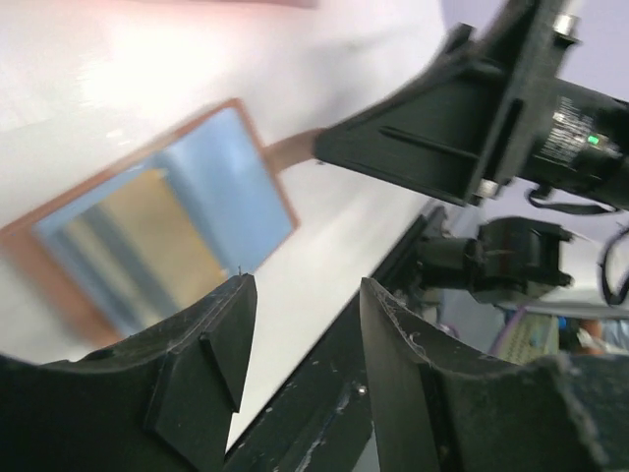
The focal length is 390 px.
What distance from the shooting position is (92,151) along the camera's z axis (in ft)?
0.615

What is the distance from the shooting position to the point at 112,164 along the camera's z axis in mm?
195

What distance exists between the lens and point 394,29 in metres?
0.440

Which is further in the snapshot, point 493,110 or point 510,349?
point 510,349

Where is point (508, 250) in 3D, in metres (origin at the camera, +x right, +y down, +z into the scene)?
(0.189, 0.010, 0.380)

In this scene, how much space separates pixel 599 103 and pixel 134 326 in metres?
0.269

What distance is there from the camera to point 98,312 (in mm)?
187

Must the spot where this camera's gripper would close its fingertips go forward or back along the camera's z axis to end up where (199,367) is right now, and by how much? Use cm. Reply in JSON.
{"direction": "back", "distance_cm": 6.8}

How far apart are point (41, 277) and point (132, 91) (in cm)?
10.4

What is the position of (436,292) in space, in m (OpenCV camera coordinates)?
(0.154, 0.069, 0.500)

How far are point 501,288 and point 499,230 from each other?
0.195 ft

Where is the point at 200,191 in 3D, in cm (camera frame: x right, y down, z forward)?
(-7.0, -2.9, 22.9)

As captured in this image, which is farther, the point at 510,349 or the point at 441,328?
the point at 510,349

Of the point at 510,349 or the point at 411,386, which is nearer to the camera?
the point at 411,386

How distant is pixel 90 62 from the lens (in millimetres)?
187

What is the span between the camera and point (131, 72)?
0.203m

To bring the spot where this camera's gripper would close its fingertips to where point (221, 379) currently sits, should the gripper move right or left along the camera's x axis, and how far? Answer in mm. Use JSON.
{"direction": "left", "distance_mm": 20}

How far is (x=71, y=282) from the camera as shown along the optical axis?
0.178 meters

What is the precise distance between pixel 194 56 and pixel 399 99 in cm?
13.2

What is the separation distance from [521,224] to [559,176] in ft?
0.627

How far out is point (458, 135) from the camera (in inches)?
7.39

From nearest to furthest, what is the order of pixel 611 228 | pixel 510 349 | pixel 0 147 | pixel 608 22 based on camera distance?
pixel 0 147 → pixel 608 22 → pixel 611 228 → pixel 510 349

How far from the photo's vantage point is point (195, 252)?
0.744 ft

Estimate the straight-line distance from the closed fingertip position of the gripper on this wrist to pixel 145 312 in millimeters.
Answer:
106

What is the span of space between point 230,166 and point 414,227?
282 mm

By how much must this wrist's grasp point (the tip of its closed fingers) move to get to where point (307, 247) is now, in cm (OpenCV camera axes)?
(-0.5, -1.0, 16.5)

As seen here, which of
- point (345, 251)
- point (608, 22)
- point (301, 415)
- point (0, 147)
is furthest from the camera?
point (608, 22)
